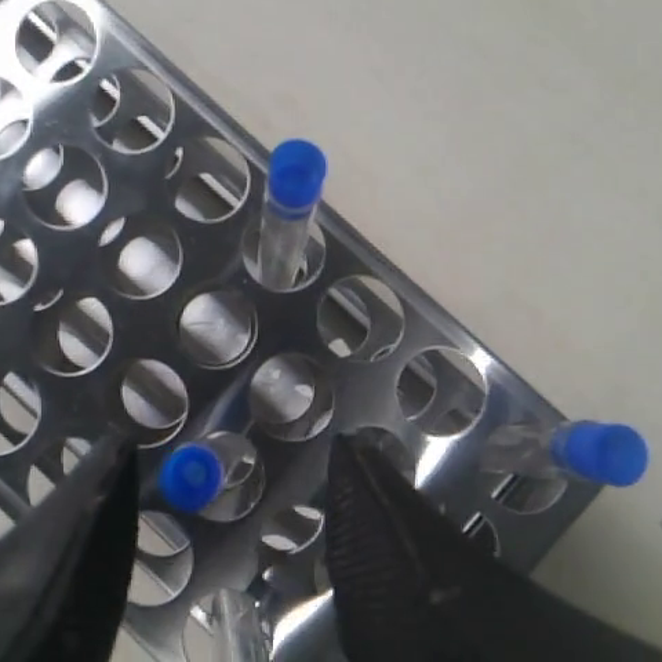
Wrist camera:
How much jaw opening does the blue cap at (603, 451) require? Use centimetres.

1.1 cm, roughly.

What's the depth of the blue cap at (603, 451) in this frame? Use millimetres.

It's about 129 mm away.

